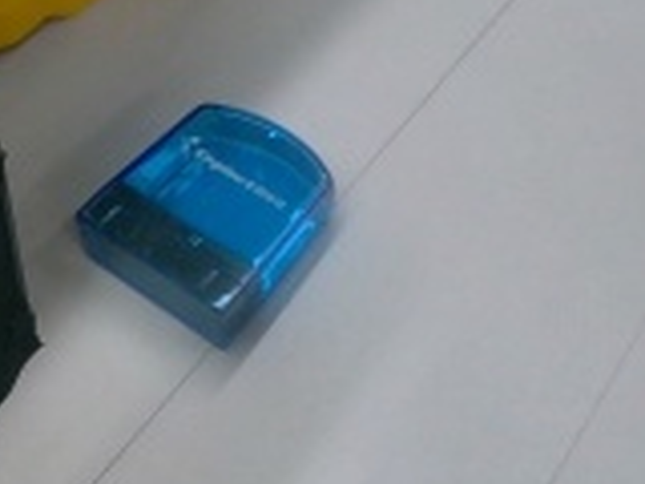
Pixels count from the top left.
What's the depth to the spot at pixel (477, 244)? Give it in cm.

Roughly 25.7 cm.

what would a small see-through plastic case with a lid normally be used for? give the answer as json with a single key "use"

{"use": "holding and protecting small items"}

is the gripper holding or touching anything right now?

it doesn't look like the gripper is holding or touching anything.

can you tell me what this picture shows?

a translucent blue plastic case-like object with pale lettering sits on a whitish surface with thin dark lines, with a bit of something yellow and something dark at the left edge.

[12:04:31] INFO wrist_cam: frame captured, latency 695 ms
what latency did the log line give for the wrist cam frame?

695 ms

